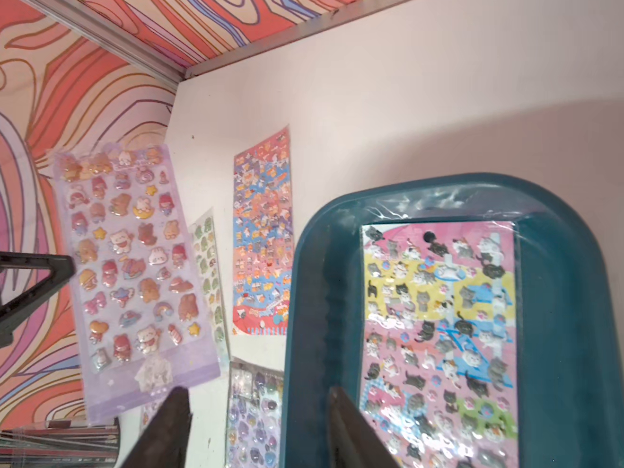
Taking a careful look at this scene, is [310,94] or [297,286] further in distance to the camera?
[310,94]

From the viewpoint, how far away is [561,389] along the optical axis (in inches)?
8.25

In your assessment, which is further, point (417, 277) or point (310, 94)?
point (310, 94)

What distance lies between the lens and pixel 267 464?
12.47 inches

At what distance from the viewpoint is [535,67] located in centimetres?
24.7

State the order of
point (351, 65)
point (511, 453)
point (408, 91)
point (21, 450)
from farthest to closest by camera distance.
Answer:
point (21, 450), point (351, 65), point (408, 91), point (511, 453)

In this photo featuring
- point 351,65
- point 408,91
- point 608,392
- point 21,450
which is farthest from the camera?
point 21,450

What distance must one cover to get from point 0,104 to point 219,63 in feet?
1.176

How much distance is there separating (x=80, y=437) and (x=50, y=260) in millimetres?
404

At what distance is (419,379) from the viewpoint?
0.248 metres

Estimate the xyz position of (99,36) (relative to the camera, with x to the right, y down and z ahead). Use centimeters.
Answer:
(-37.9, -33.1, 50.0)

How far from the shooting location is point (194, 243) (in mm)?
463

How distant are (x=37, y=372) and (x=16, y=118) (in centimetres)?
43.2

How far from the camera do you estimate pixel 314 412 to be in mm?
261

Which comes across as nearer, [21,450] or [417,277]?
[417,277]

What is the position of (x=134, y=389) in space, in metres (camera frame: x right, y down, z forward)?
(-0.128, 0.104, 0.212)

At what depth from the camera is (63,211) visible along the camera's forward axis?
8.64 inches

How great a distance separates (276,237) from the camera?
36.5 cm

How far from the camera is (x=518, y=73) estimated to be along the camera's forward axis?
0.830ft

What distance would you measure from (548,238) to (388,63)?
0.198m

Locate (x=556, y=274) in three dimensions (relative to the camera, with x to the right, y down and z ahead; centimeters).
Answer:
(14.1, 2.2, 21.9)

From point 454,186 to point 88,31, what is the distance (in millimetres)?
632

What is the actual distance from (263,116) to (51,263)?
11.69 inches
